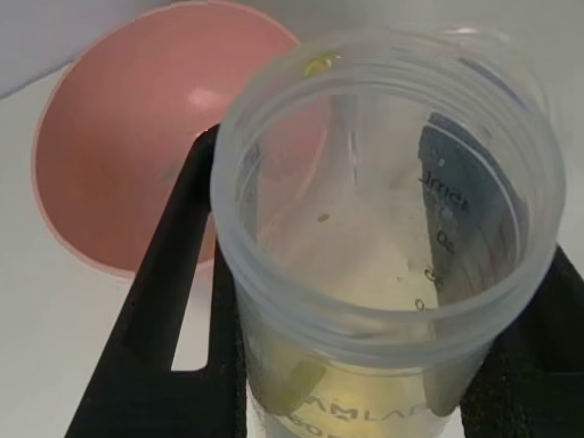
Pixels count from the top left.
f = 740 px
Operator: please estimate depth for the point at (x=126, y=365)
Tell me briefly.
Robot: The camera depth at the point at (x=126, y=365) is 7.9 cm.
Operator: how far away is the point at (x=70, y=161) from the camera in this shot
Use a full sentence.
Robot: The z-distance from the camera to the point at (x=70, y=161) is 38.1 cm.
Operator: Let me know the depth of the point at (x=47, y=89). Tell me briefly.
Robot: The point at (x=47, y=89) is at a depth of 47.4 cm.
Operator: Guess how far the point at (x=39, y=421) is from the lens. Use a full sentence.
Robot: The point at (x=39, y=421) lies at roughly 40.0 cm from the camera.
Operator: Depth of the point at (x=161, y=95) from the viewer? Use a full sentence.
Robot: Looking through the camera, the point at (x=161, y=95) is about 41.1 cm away.
